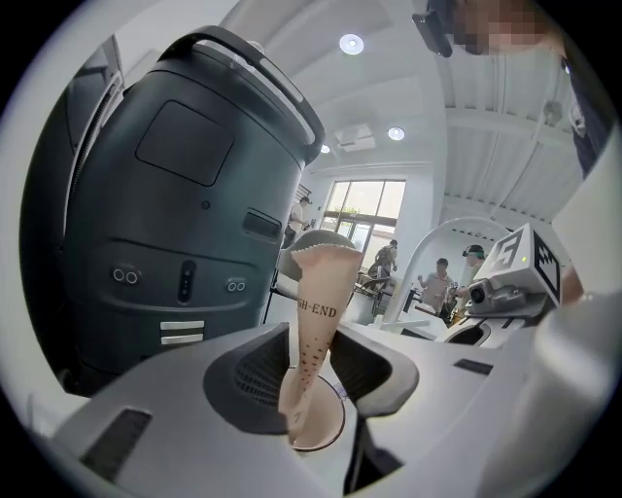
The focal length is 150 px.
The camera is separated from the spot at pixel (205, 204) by 0.23 m.
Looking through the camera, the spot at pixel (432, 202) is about 2.30 m away.
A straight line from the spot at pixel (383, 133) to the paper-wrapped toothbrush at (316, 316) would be 5.70 m long.
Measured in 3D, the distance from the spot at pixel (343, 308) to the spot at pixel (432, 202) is 3.40 m.
